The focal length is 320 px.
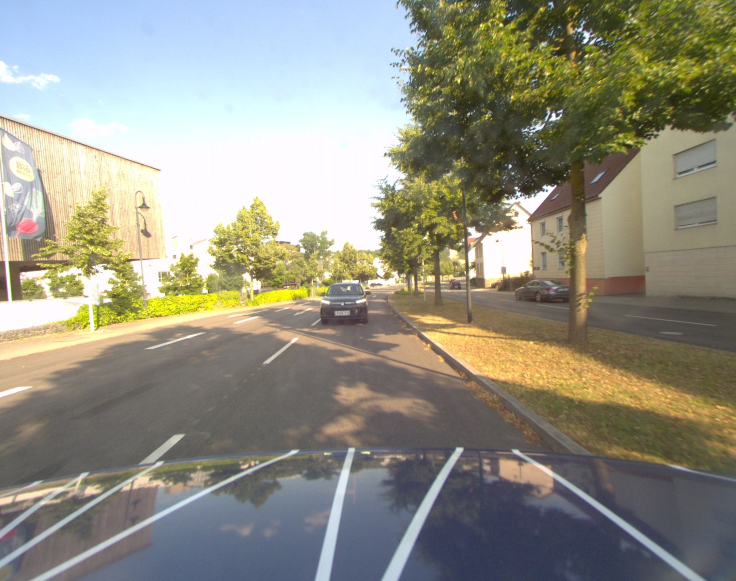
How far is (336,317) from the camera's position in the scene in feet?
38.2

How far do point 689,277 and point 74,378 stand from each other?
970 inches

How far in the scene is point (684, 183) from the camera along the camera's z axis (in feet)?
55.3

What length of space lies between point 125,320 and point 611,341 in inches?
741

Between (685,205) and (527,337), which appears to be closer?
(527,337)

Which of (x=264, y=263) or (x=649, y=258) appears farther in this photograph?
(x=264, y=263)

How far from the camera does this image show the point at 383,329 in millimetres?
11603

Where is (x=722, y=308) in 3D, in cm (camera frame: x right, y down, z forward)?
(1469, 73, 1413)

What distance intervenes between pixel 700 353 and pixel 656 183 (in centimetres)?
1635

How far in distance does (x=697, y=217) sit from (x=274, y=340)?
20.8m

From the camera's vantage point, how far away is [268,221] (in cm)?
2562

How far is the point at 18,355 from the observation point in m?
8.33

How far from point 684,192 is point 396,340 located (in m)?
18.0

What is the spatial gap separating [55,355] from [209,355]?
4.76 meters

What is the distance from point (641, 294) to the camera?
22.3 m

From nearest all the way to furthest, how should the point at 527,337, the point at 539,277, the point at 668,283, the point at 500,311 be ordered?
the point at 527,337
the point at 500,311
the point at 668,283
the point at 539,277

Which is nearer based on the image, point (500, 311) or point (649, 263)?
point (500, 311)

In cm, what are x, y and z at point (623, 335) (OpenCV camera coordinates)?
(694, 124, 913)

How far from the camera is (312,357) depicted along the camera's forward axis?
24.0 ft

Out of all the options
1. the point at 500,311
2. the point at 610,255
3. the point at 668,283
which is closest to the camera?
the point at 500,311

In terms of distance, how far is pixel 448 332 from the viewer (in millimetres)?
9791

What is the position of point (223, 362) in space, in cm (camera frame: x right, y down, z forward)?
(-326, 161, 697)

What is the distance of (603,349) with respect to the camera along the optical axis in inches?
257
